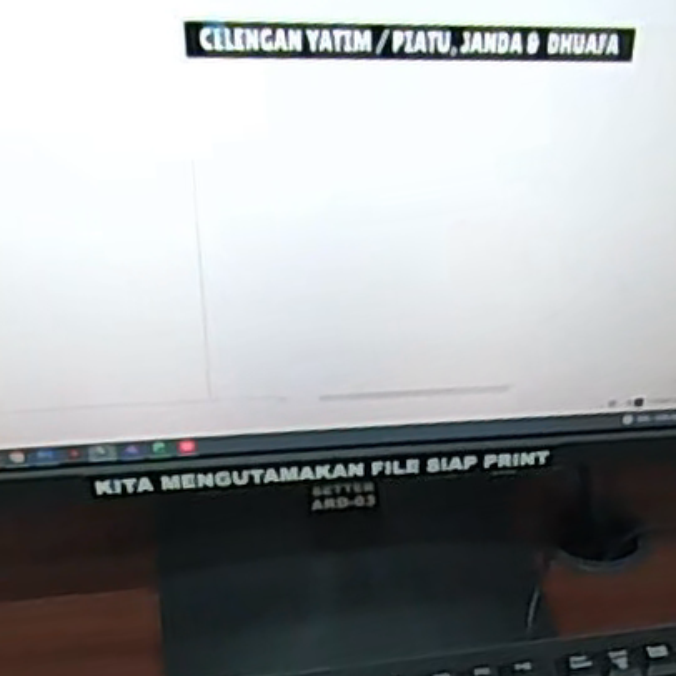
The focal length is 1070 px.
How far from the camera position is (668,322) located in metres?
0.501

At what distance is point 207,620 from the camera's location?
52.9 centimetres

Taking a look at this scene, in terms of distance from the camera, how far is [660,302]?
0.497 m

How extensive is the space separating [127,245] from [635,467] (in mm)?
306

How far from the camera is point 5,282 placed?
457 mm

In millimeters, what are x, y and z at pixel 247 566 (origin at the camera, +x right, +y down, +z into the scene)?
(-47, 120, 561)

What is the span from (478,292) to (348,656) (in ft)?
0.578

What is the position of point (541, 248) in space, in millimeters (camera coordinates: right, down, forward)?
(91, -39, 476)

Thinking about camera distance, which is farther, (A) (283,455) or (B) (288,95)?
(A) (283,455)

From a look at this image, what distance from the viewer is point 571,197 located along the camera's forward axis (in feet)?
1.536

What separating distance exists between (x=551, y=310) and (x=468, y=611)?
0.491 ft

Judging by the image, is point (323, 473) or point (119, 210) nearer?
point (119, 210)

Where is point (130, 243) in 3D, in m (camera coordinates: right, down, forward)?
(-0.083, -0.037, 0.456)

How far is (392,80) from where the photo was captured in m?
0.438

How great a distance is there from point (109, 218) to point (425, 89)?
0.137 meters

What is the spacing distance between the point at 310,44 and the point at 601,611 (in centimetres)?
30.9

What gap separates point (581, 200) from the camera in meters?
0.469

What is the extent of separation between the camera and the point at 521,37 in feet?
1.417

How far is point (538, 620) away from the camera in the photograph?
505 mm

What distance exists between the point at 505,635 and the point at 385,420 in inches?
4.59

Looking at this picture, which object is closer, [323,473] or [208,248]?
[208,248]
